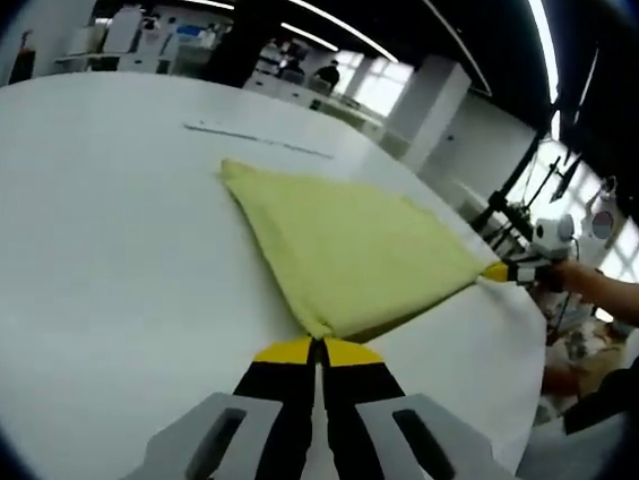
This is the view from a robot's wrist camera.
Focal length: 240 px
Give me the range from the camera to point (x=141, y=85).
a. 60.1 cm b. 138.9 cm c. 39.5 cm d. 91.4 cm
c
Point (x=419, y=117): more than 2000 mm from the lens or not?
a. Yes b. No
a
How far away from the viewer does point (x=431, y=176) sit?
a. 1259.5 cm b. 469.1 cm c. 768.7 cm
b
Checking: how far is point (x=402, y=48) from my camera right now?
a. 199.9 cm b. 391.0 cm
b
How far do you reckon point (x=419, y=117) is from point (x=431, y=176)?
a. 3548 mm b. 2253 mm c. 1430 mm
c
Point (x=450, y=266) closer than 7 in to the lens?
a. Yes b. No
b
